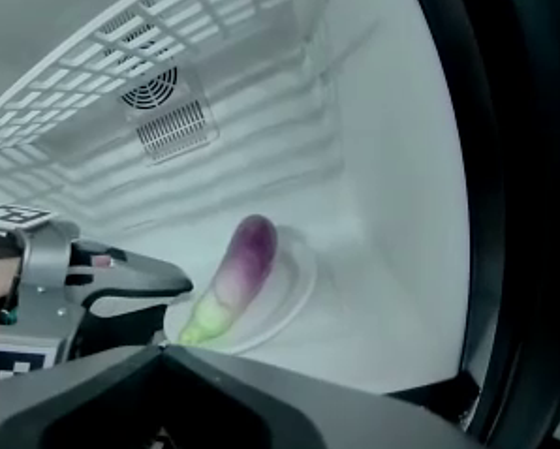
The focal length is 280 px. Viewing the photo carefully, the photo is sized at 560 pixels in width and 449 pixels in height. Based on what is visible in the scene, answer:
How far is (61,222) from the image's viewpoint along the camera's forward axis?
0.15 metres

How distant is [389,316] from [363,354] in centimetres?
3.3

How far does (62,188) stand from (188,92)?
19.9 centimetres

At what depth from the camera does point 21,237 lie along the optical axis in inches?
4.43

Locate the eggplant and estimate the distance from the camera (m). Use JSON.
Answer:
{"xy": [237, 273], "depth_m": 0.206}

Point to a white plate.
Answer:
(301, 290)

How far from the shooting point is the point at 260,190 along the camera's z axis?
0.31 metres

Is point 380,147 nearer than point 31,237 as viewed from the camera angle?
No

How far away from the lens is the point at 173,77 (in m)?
0.26

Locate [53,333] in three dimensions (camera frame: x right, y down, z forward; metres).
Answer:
(-0.094, 0.051, 0.093)

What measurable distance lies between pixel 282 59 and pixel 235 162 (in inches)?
4.49

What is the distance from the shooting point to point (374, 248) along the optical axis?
26.4cm

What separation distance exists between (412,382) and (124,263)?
0.19 meters

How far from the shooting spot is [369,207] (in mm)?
256

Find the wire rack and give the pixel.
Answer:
[117,49]

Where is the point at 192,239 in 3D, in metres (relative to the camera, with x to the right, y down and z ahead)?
(-0.101, 0.018, 0.325)

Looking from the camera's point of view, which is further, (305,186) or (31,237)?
(305,186)

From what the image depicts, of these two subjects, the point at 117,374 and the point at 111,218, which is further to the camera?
the point at 111,218

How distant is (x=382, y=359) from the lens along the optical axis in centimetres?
16.0

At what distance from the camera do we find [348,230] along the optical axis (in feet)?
0.99
